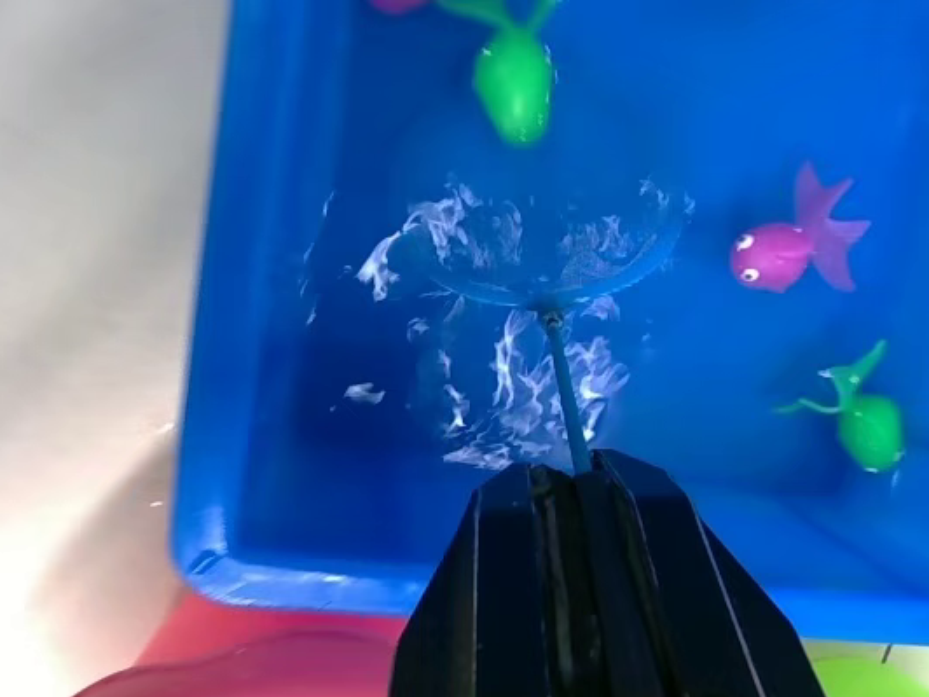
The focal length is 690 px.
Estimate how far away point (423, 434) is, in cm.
18.1
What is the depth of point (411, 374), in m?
0.18
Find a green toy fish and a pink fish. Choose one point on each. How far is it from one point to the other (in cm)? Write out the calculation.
Green toy fish: pixel (870, 427), depth: about 20.3 cm
Pink fish: pixel (769, 257), depth: about 18.3 cm
Offset in the image plane: about 5.9 cm
Depth offset = 20.3 - 18.3 = 2.0 cm
Distance = sqrt(offset in the image plane^2 + depth offset^2) = sqrt(5.9^2 + 2.0^2) = 6.2 cm
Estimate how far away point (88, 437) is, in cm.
18.5
